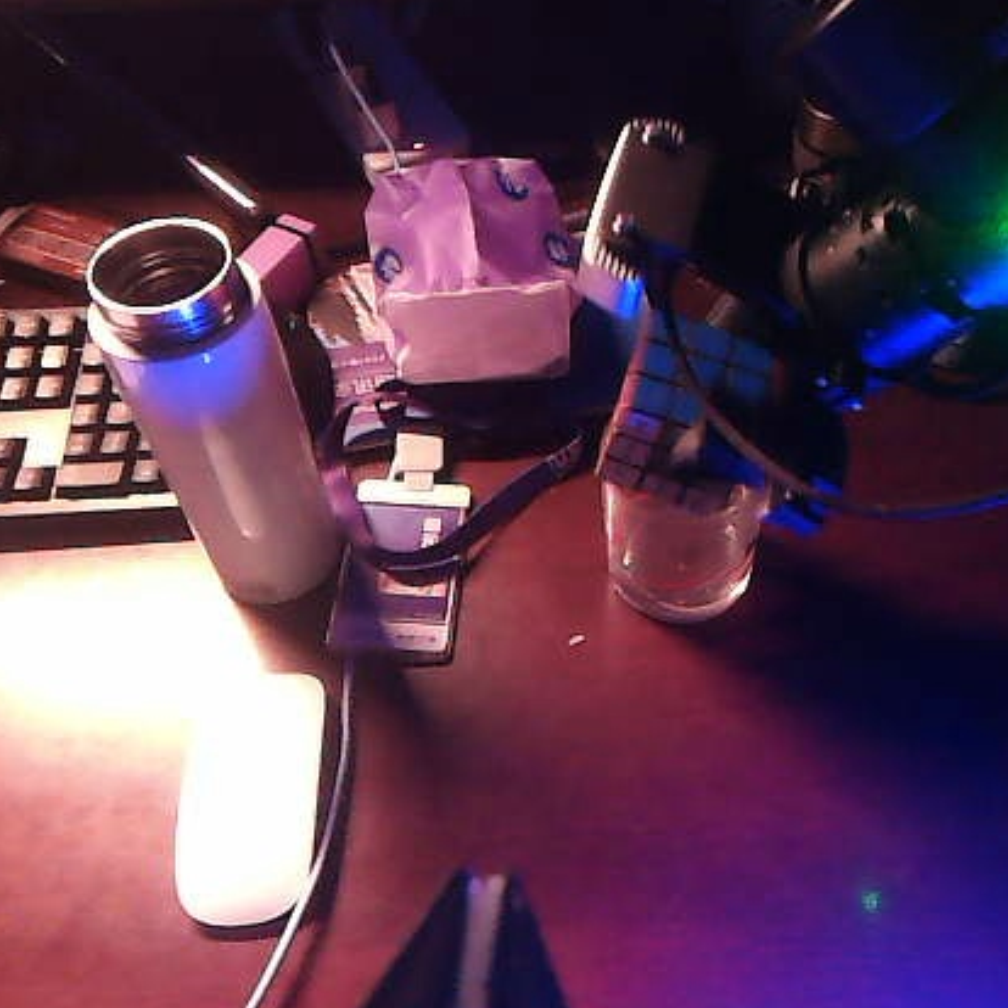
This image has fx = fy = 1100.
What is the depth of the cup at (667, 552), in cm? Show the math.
Physical span ≈ 6.9 cm
Opposite edges: (607, 552), (753, 552)
Span in the image = 753 - 607 = 146 px
Depth = focal length * physical span / span in the image = 1100 * 6.9 / 146 = 52.0 cm
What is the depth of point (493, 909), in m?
0.09
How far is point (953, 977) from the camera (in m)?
0.44
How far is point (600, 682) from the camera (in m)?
0.53
